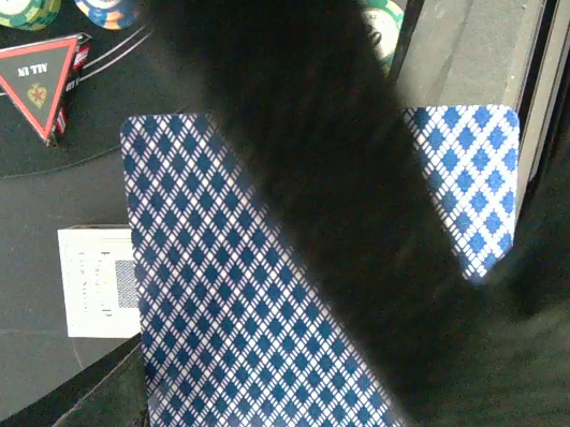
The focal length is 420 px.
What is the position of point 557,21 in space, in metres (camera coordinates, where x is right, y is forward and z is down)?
(0.153, 0.224, -0.108)

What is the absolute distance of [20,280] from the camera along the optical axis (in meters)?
0.281

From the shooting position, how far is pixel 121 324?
25.1 cm

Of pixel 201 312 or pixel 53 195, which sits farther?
pixel 53 195

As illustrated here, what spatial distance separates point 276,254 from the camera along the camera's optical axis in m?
0.071

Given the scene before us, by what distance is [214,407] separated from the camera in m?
0.076

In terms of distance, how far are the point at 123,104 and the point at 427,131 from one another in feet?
0.745

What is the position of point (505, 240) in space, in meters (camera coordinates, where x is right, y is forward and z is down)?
(0.034, 0.063, 0.004)

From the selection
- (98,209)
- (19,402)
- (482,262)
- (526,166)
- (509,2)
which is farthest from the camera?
(19,402)

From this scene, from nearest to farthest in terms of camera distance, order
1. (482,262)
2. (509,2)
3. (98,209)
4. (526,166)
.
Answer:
(482,262) < (509,2) < (526,166) < (98,209)

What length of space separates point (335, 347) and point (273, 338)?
11 mm

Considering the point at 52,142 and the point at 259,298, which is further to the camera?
the point at 52,142

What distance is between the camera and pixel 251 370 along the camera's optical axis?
0.243 ft

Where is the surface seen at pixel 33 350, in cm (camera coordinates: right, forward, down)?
(-16.6, 28.7, 9.0)

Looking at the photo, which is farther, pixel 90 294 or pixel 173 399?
pixel 90 294

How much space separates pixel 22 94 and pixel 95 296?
0.125m

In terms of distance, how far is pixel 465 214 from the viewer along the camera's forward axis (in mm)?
65

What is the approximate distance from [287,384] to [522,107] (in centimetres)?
23.2

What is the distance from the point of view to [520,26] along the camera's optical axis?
0.217 meters

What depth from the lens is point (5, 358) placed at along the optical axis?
29.1 cm

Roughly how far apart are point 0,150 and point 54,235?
6.2cm

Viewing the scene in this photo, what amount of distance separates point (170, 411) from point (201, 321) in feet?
0.058

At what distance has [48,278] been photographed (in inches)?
10.93
